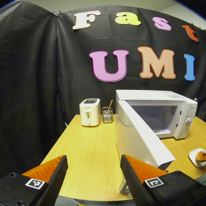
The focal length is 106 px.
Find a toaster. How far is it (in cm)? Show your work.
Position in the image: (89, 112)
Opposite edges: (79, 113), (100, 112)
Apparent size = sqrt((100 - 79)^2 + (113 - 112)^2) = 21 px
Actual size: about 12.8 cm
Distance = focal length * actual size / apparent size = 106 * 12.8 / 21 = 64.6 cm
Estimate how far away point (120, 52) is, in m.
0.69
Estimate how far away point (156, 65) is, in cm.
65.8
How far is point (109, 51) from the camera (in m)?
0.70
